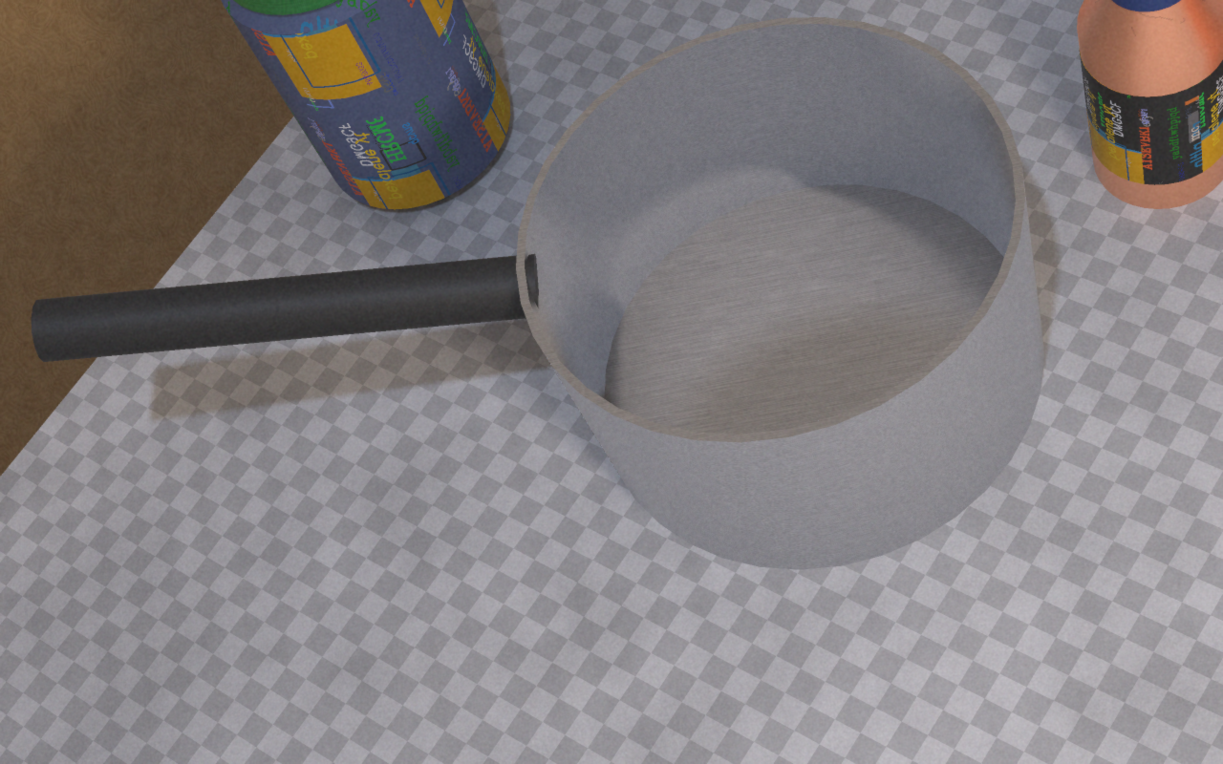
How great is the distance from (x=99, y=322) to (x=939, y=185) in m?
0.305

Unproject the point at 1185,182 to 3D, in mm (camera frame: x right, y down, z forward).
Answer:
(205, -71, 727)

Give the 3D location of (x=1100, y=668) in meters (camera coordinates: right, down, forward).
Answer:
(0.158, 0.093, 0.656)

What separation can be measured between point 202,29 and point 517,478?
53.8cm

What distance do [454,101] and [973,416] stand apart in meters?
0.257

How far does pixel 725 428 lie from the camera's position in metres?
0.737

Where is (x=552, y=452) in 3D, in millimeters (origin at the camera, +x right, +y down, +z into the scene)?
(-22, 26, 756)

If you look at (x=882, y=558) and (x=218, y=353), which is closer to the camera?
(x=882, y=558)

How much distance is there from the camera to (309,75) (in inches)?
30.00

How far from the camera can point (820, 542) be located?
0.685m

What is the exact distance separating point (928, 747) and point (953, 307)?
16.7 centimetres

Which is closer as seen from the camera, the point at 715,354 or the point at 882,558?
the point at 882,558

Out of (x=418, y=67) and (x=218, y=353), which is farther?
(x=218, y=353)

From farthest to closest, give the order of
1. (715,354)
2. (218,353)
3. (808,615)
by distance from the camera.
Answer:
1. (218,353)
2. (715,354)
3. (808,615)

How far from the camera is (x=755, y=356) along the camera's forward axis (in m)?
0.749

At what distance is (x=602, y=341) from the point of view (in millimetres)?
760

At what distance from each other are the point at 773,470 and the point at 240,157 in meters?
0.697

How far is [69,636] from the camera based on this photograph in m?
0.772

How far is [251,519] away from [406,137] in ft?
0.525

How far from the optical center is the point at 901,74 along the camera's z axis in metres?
0.707

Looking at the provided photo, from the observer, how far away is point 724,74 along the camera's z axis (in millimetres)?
728

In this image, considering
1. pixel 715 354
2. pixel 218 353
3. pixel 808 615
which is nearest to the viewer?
pixel 808 615

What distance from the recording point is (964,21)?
810 millimetres
